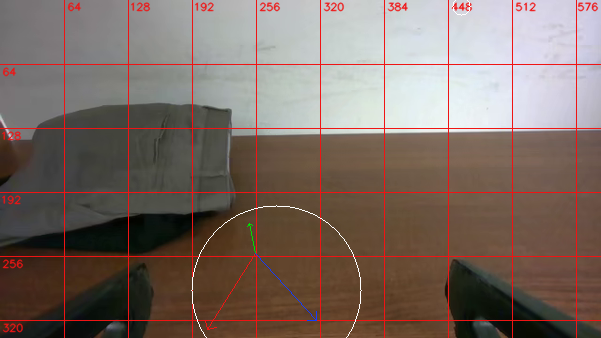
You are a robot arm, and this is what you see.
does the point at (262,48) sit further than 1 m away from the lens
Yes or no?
no
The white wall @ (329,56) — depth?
I'd estimate 0.561 m.
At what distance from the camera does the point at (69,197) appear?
Roughly 0.372 m.
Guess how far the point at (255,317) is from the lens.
0.277 m, roughly.
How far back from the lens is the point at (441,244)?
It's 0.357 m away.
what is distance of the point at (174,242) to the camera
About 0.362 m.
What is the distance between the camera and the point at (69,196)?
Approximately 0.373 m.
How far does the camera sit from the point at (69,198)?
Estimated at 0.371 m.
